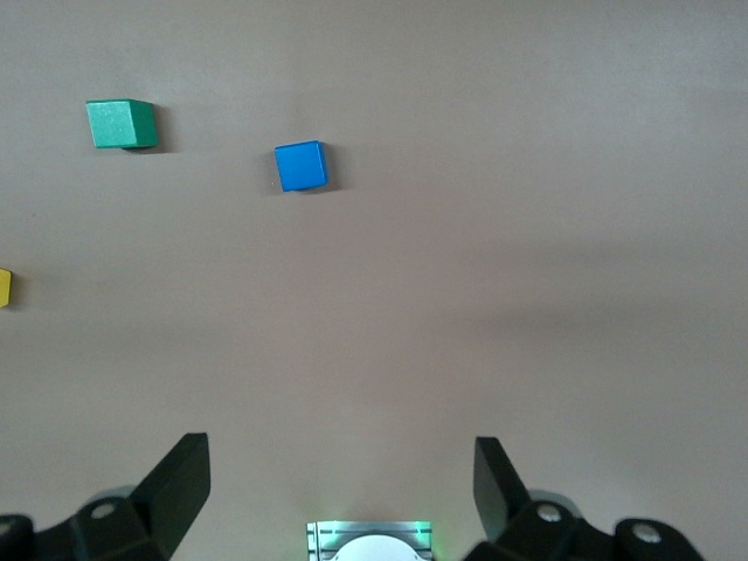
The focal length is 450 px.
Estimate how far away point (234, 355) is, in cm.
62.4
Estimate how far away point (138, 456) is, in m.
0.67
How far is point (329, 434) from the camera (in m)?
0.66
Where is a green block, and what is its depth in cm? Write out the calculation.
Position in the image: (123, 123)
Edge pixels: (120, 100), (123, 147)
Size in the image = sqrt((123 - 120)**2 + (147 - 100)**2) = 47 px
Real size ~ 5.0 cm
Depth = focal length * real size / size in the image = 450 * 5.0 / 47 = 47.9 cm
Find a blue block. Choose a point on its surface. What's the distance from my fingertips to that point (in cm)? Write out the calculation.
Where the fingertips would meet: at (347, 447), depth ~ 16.4 cm
Blue block: at (302, 168), depth ~ 50.6 cm
Forward = object depth - fingertip depth = 50.6 - 16.4 = 34.2 cm
Right of the fingertips ~ -7.3 cm
Down from the fingertips ~ -18.7 cm
Straight-line distance = sqrt(forward**2 + right**2 + down**2) = sqrt(34.2**2 + (-7.3)**2 + (-18.7)**2) = 39.7 cm
